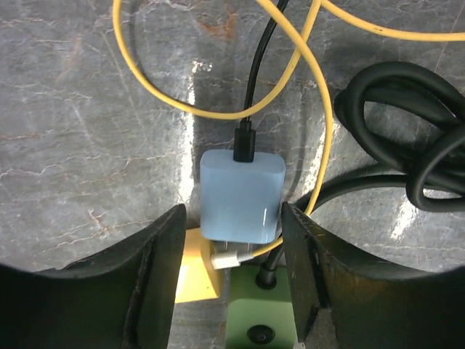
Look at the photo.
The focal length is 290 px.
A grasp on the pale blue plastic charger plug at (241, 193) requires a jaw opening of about 3.9 centimeters.
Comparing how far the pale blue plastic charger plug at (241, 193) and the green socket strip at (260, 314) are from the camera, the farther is the green socket strip.
